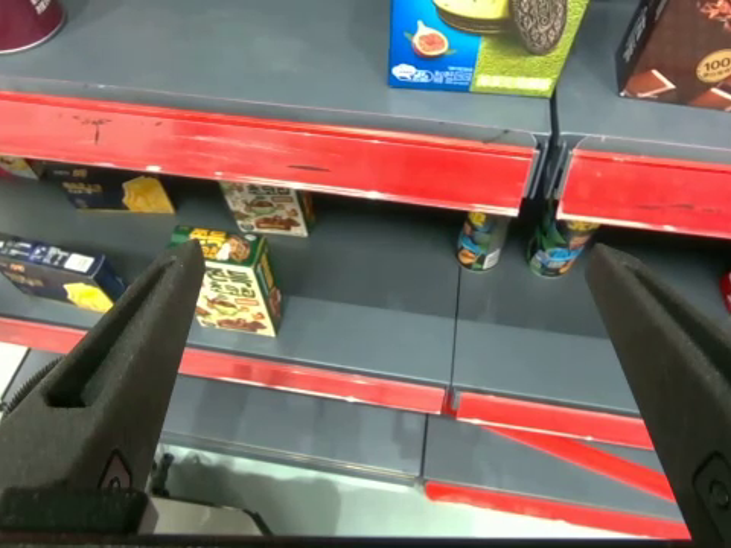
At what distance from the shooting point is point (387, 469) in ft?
2.942

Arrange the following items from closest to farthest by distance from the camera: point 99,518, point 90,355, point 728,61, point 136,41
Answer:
point 99,518, point 90,355, point 728,61, point 136,41

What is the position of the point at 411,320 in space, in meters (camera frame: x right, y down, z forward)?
(0.058, 0.060, 0.640)

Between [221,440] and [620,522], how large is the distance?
730 mm

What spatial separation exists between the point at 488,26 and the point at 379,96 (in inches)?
2.54

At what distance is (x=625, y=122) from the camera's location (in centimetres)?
25.1

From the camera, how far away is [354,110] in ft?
0.859

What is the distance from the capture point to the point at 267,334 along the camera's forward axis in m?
0.632

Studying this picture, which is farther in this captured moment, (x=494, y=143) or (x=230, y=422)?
(x=230, y=422)

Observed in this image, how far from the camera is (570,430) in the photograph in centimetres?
60.1

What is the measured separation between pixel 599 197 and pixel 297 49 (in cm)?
19.1

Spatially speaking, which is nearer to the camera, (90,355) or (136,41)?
(90,355)

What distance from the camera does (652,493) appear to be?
85.3 centimetres

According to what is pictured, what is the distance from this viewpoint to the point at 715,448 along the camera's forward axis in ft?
0.262

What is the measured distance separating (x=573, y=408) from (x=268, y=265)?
39.1 cm

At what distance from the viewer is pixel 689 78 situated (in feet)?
0.811

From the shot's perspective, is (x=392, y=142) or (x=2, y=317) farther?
(x=2, y=317)

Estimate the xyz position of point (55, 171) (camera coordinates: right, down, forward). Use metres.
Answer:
(-0.443, -0.147, 0.701)

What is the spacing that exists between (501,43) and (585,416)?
1.569ft

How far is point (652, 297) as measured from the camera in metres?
0.104

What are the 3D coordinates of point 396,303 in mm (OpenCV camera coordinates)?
(39, 39, 654)

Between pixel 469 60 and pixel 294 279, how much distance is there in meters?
0.467

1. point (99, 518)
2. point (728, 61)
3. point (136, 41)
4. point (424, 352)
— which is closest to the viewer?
point (99, 518)
